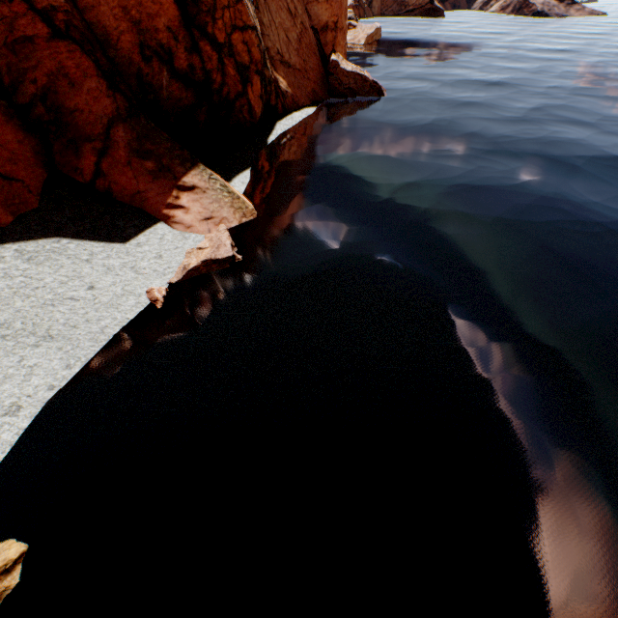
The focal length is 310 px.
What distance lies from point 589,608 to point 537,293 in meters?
8.32

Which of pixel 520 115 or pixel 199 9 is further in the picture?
pixel 520 115

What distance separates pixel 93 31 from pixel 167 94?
12.1 feet

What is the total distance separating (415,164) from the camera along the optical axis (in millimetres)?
17625

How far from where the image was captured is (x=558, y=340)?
9.15 m

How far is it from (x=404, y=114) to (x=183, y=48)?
1626 cm

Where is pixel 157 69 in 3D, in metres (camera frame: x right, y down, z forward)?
(-7.50, -11.91, 15.34)

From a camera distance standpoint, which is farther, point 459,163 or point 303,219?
point 459,163

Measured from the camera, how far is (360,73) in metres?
26.6

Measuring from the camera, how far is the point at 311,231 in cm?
1297

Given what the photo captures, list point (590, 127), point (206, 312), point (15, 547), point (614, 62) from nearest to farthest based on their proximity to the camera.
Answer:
1. point (15, 547)
2. point (206, 312)
3. point (590, 127)
4. point (614, 62)

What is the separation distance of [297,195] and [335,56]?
20.1m

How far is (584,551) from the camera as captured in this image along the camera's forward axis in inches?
227

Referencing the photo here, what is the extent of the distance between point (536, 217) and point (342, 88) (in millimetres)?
21073

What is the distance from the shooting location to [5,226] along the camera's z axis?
389 inches

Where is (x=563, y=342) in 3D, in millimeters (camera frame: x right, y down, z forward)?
(7495, 981, 9102)

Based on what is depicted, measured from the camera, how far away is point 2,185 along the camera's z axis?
1016cm

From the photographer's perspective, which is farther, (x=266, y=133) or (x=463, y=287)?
(x=266, y=133)

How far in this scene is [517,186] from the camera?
15.8m

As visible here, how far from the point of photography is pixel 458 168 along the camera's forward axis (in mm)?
17344

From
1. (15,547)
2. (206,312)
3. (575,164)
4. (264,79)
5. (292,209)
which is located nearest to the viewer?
(15,547)

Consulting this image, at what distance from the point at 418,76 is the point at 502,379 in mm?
37150

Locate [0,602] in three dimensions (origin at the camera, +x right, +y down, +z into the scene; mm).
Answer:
(-5230, 4968, 5238)
